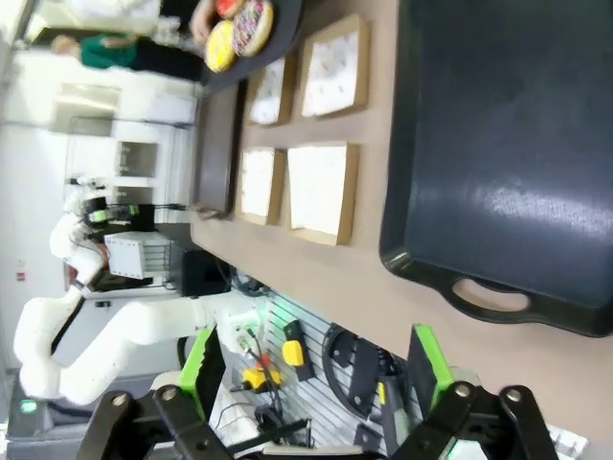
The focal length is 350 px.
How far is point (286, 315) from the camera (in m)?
0.89
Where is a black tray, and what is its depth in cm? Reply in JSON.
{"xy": [501, 146], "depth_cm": 30.3}
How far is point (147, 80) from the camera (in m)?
3.58
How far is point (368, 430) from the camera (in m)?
0.64
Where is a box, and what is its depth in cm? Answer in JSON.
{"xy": [262, 163], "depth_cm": 65.6}
